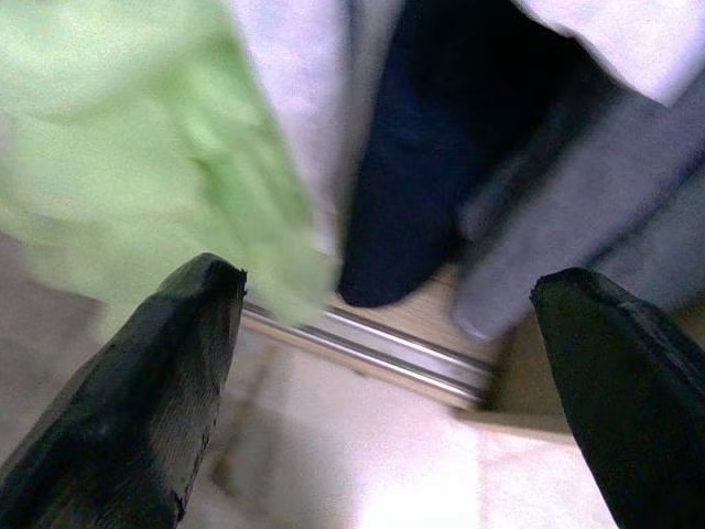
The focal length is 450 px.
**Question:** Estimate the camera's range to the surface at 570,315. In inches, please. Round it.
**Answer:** approx. 3 inches

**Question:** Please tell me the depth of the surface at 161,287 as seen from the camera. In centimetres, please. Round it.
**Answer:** approx. 8 centimetres

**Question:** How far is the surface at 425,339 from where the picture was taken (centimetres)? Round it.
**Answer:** approx. 62 centimetres

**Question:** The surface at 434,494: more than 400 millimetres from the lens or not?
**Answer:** yes

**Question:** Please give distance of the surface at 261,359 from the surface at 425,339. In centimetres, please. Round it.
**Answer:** approx. 25 centimetres

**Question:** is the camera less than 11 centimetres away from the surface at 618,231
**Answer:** no

